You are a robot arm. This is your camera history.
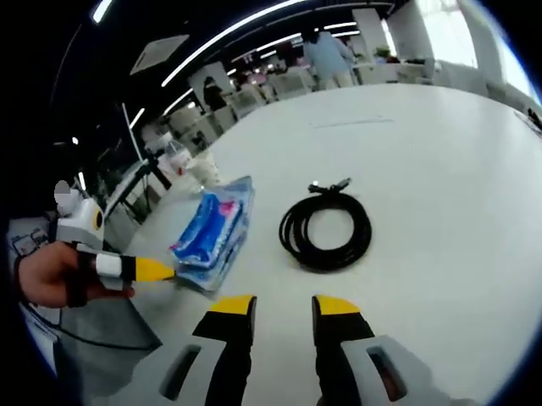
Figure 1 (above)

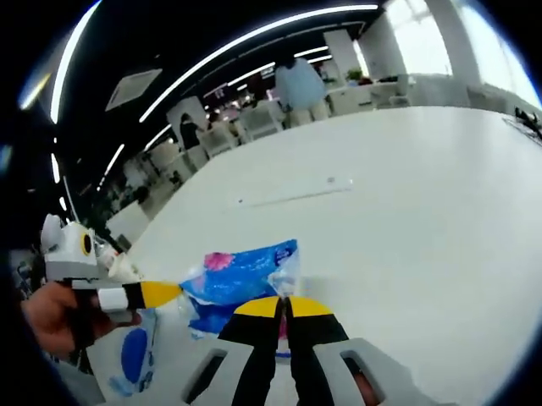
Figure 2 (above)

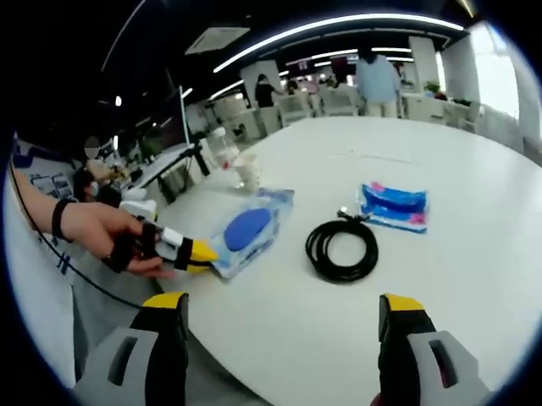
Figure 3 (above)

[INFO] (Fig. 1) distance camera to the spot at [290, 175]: 32 cm.
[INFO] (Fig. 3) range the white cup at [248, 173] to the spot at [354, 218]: 27 cm.
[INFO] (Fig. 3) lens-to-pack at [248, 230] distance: 33 cm.
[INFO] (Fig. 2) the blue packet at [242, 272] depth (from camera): 16 cm.
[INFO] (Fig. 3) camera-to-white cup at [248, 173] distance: 42 cm.
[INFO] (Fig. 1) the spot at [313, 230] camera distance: 22 cm.
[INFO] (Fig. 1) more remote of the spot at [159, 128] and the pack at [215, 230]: The spot at [159, 128].
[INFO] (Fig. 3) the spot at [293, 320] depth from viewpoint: 19 cm.
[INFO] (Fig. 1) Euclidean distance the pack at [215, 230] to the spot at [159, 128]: 505 cm.
